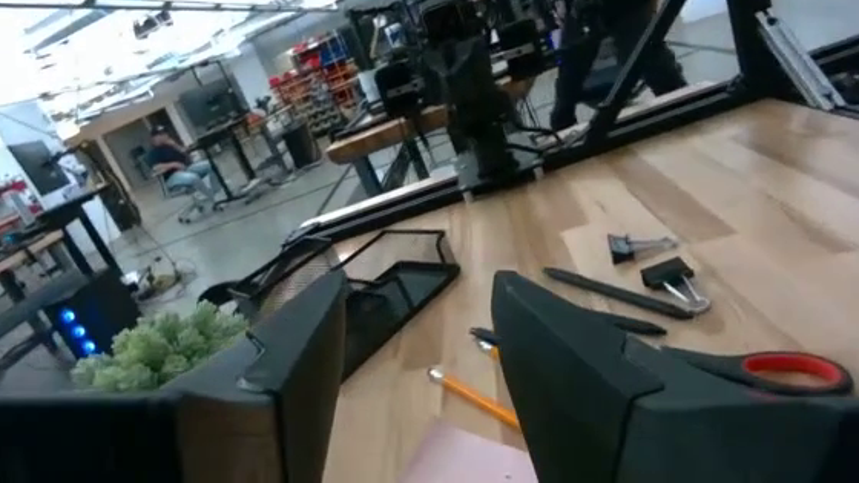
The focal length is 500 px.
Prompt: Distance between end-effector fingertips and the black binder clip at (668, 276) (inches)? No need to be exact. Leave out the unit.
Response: 14

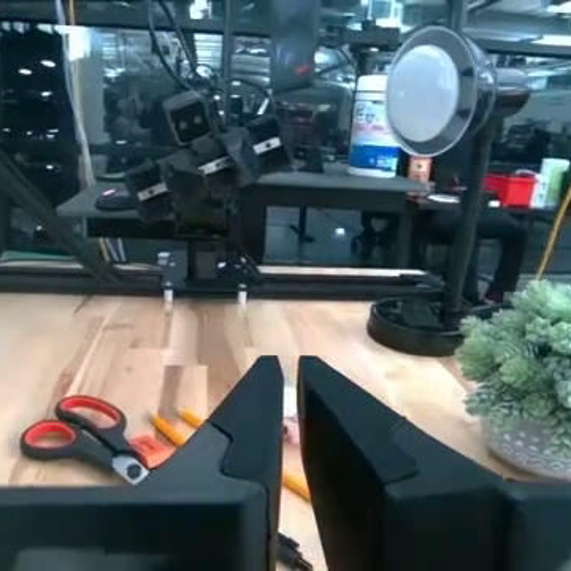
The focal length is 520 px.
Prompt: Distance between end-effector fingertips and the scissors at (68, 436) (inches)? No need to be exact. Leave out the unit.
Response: 13

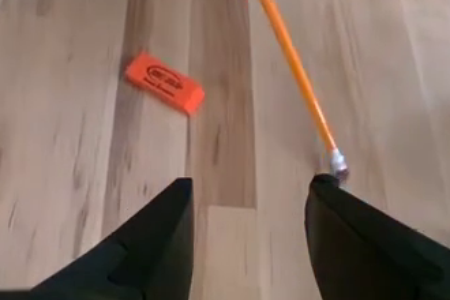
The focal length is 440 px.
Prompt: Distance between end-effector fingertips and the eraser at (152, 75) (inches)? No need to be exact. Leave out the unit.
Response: 7

